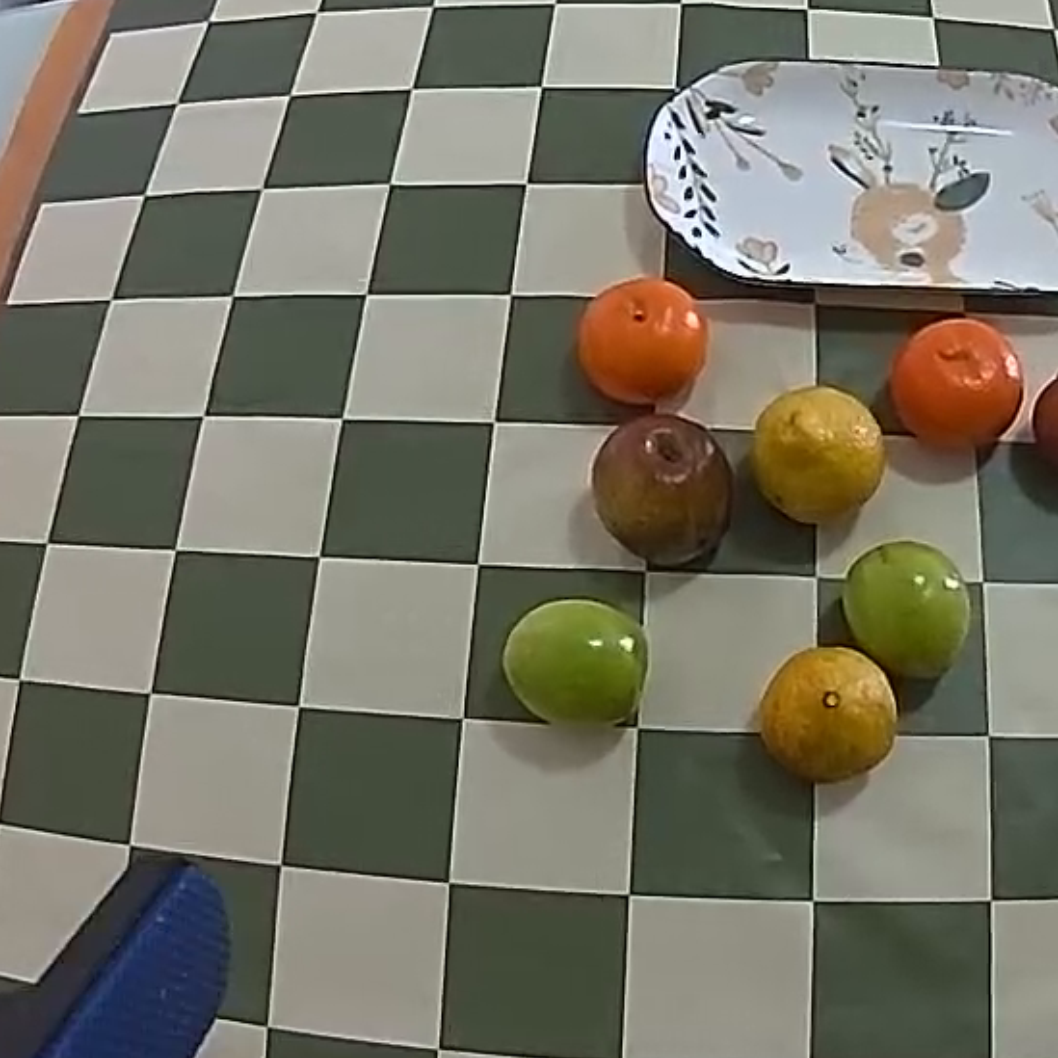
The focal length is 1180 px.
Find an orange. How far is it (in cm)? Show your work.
Location: (829, 714)
Endpoints: (756, 715), (897, 715)
Span in the image = 897 - 756 = 141 px
Physical span ≈ 5.9 cm
Distance = focal length * physical span / span in the image = 1180 * 5.9 / 141 = 49.4 cm
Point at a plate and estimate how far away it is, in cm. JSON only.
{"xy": [899, 178], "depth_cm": 63.5}
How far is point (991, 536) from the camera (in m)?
0.560
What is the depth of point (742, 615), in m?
0.545
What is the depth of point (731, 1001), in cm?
47.7
